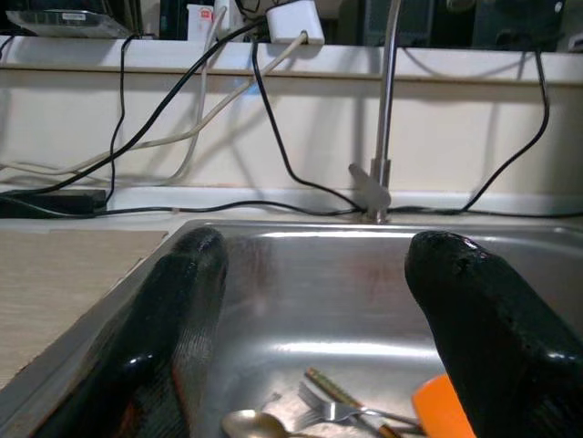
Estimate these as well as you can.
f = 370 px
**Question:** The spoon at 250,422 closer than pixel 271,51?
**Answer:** Yep

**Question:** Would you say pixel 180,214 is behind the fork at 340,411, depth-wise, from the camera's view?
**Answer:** Yep

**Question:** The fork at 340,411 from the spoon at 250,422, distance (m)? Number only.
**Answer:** 0.098

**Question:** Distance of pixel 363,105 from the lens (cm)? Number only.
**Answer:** 54.1

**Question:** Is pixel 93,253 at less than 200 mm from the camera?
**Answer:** Nope

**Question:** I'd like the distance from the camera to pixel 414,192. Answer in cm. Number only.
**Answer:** 57.4

